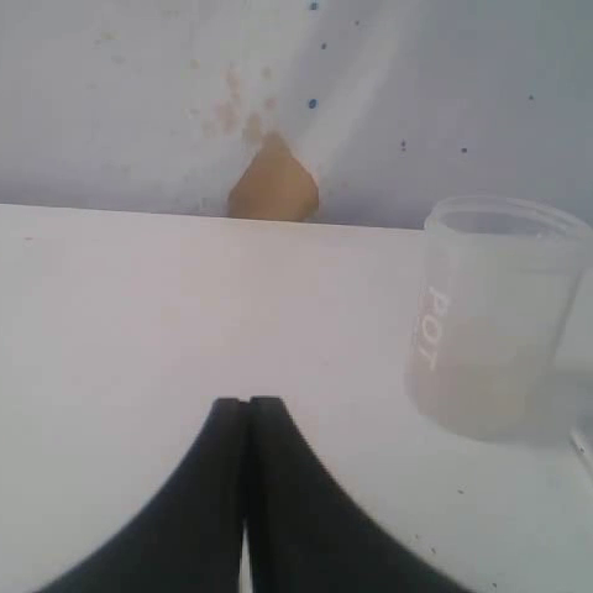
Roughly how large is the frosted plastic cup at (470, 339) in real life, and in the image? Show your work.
Actual size ~ 15.8 cm
Opposite edges: (438, 423), (524, 202)
Apparent size = sqrt((524 - 438)**2 + (423 - 202)**2) = 237 px
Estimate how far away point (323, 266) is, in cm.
62.6
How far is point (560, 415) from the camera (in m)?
0.429
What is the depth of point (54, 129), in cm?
74.0
